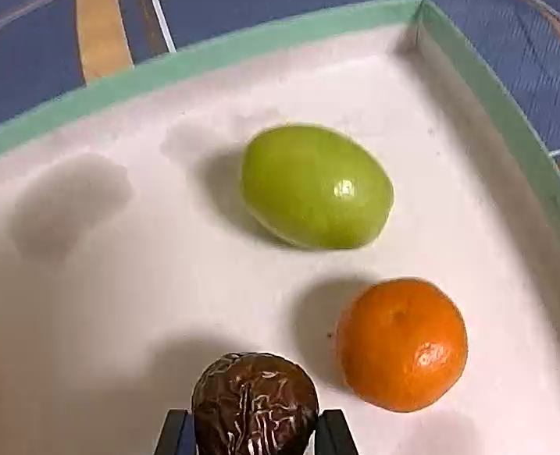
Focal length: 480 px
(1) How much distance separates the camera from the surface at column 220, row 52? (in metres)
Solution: 0.189 m
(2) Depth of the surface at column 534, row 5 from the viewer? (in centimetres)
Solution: 21.8 cm
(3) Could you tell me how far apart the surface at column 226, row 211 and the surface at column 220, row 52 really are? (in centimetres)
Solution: 6.8 cm
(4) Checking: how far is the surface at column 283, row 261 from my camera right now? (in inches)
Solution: 6.6 in
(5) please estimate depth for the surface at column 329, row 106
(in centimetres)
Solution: 19.8 cm
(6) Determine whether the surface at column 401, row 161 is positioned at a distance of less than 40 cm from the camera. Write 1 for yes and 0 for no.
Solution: 1
